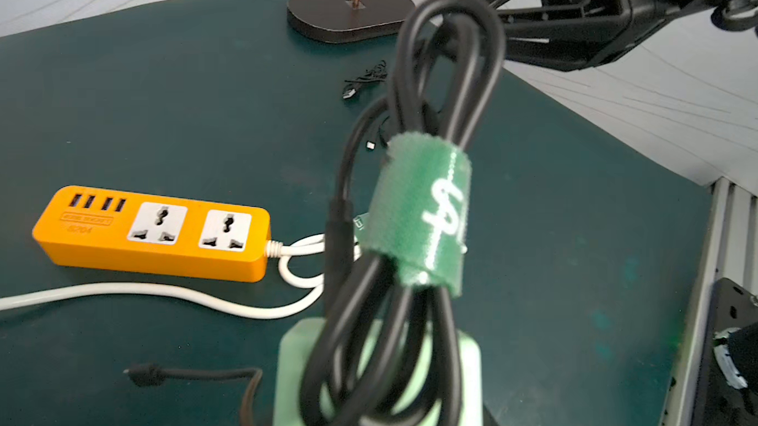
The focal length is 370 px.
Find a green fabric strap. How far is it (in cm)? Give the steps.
Pixel: (419, 204)
Edge pixels: (407, 285), (422, 133)
Apparent span = √((422 - 407)² + (285 - 133)²) = 153 px
Physical span ≈ 2.8 cm
Distance = focal length · physical span / apparent span = 370 · 2.8 / 153 = 6.8 cm
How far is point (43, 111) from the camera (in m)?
0.354
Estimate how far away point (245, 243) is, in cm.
27.8
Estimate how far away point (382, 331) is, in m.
0.068
